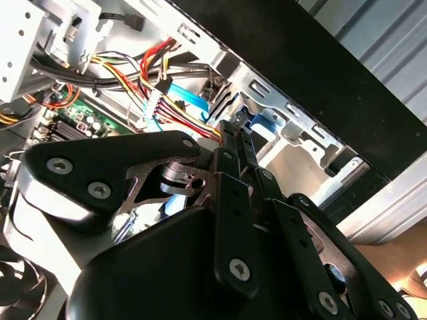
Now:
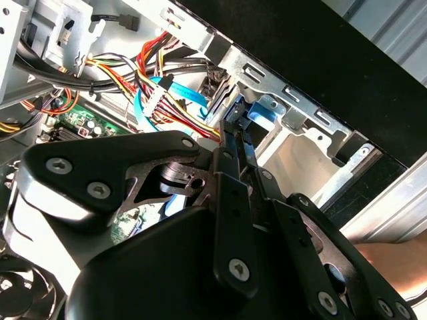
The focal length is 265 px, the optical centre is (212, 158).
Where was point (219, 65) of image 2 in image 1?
[228, 79]
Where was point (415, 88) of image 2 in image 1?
[402, 111]
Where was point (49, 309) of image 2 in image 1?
[39, 300]
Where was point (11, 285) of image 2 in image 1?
[2, 275]
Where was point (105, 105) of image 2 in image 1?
[104, 101]
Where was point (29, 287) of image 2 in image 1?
[20, 277]
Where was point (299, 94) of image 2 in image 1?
[299, 110]
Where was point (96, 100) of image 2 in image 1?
[96, 96]
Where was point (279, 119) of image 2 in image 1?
[278, 130]
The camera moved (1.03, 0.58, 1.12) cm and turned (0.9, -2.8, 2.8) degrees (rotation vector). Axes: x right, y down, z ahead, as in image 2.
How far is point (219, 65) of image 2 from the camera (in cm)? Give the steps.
Same point in image 1: (228, 79)
Lens distortion: small
With the camera's turn undone = (228, 79) rotated by (-0.9, 2.8, -2.8) degrees = (237, 82)
Shift in x = 237 - 219 = 18 px
Pixels from centre = 237 - 212 = 25 px
Depth = (focal length × move right - pixels from centre × move ahead) / shift = (265 × 1.03 - 25 × 1.12) / 18 = (272.95 - 28) / 18 = 244.95 / 18 = 13.6 cm
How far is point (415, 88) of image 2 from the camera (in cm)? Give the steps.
Same point in image 1: (402, 111)
Lens distortion: small
With the camera's turn undone = (402, 111) rotated by (-0.9, 2.8, -2.8) degrees = (419, 104)
Shift in y = 104 - 88 = 16 px
Pixels from centre = 104 - 158 = -54 px
Depth = (focal length × move down - pixels from centre × move ahead) / shift = (265 × 0.58 - (-54) × 1.12) / 16 = (153.7 - (-60.48)) / 16 = 214.18 / 16 = 13.4 cm
